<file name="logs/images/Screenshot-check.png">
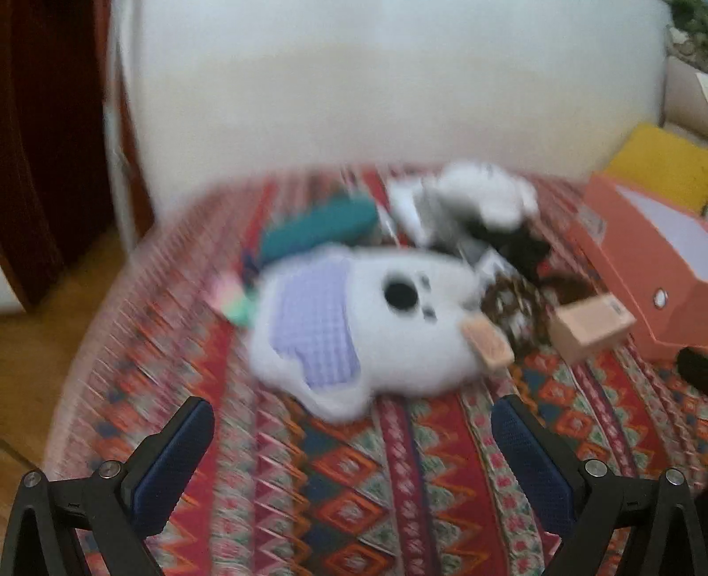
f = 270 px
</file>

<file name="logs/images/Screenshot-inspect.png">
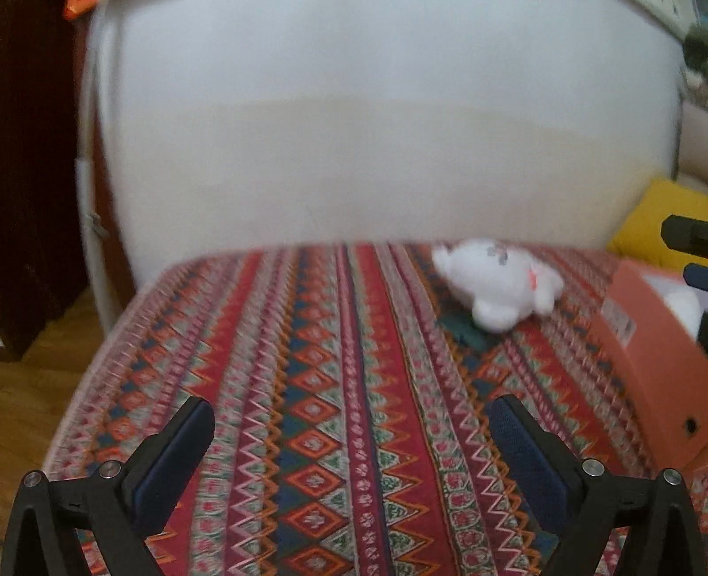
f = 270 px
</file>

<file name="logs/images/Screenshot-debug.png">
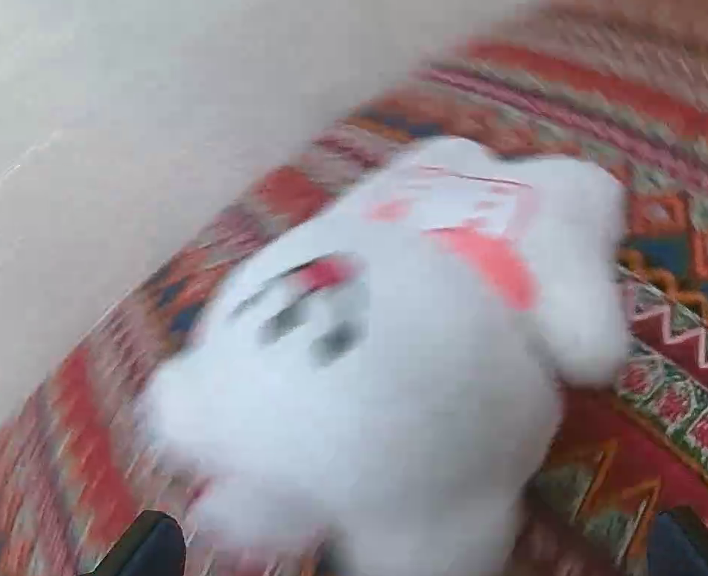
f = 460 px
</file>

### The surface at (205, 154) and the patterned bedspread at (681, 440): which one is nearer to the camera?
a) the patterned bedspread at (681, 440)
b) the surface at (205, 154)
a

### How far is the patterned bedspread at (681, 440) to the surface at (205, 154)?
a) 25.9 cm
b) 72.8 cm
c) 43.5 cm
c

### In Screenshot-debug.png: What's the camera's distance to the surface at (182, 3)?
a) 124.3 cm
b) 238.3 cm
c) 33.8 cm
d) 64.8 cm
c

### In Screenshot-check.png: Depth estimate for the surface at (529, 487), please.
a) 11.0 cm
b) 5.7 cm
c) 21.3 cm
b

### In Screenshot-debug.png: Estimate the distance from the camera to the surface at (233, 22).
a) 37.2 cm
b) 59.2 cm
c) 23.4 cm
a

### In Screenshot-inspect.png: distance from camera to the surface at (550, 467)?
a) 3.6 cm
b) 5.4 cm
b

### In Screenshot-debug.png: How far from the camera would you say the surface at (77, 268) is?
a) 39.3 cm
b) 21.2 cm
a

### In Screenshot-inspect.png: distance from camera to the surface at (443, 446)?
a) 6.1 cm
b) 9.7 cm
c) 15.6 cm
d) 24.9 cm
d

